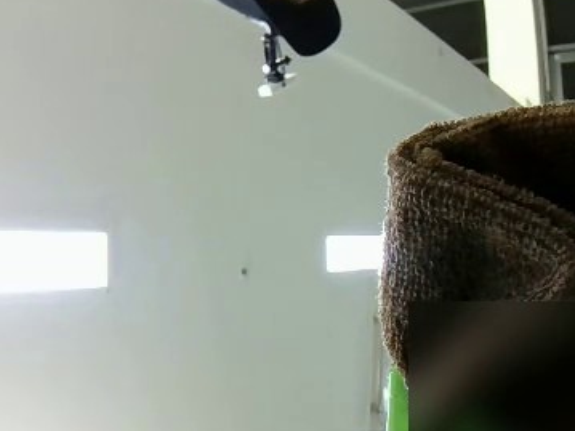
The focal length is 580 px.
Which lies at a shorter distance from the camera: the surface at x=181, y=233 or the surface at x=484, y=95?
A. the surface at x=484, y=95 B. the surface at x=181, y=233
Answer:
B
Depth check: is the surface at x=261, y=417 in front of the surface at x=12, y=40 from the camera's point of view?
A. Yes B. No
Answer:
B
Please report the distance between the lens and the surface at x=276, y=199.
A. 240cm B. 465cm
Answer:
A
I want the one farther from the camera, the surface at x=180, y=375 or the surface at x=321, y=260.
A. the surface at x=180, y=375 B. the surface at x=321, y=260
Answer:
B
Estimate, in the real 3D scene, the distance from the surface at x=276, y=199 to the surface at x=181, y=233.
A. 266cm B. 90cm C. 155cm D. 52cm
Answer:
D
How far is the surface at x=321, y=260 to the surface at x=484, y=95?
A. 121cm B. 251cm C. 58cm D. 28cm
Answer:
B
